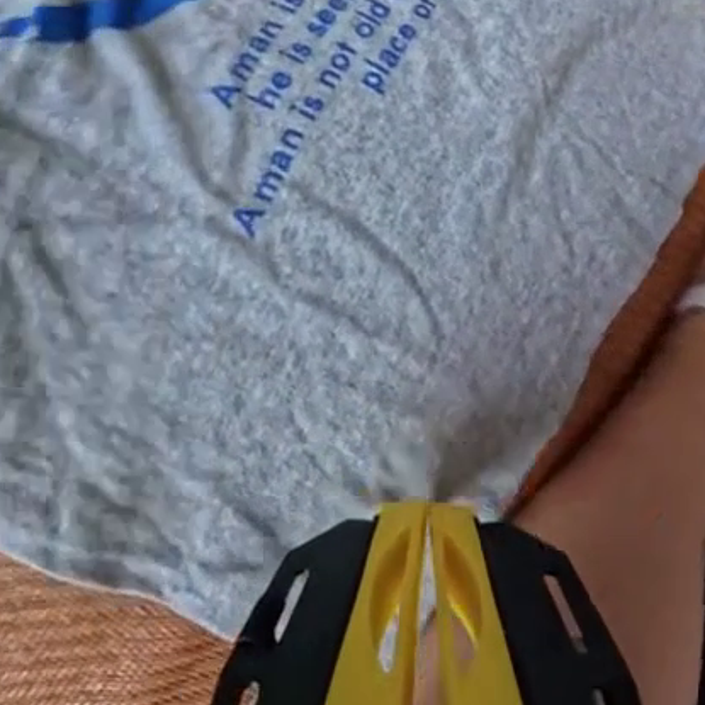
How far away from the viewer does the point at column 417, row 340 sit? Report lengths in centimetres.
approximately 26.4cm
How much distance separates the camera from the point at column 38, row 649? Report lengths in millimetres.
approximately 197mm
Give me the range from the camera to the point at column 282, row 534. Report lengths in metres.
approximately 0.235m
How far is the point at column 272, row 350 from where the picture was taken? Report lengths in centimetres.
approximately 23.4cm
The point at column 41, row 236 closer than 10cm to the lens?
no
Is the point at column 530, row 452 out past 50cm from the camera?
no
